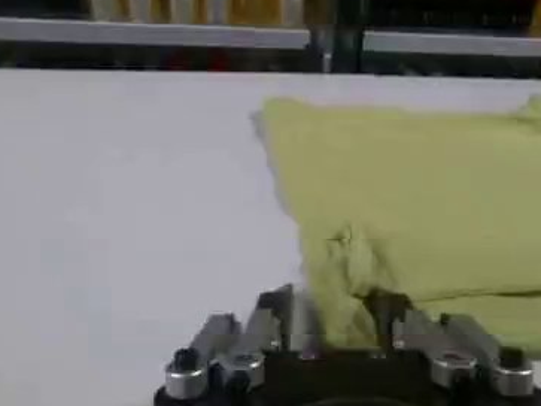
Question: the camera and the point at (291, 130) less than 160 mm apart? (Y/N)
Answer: N.

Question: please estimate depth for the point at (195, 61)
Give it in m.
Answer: 1.168 m.

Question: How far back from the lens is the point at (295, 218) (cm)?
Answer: 29.1 cm.

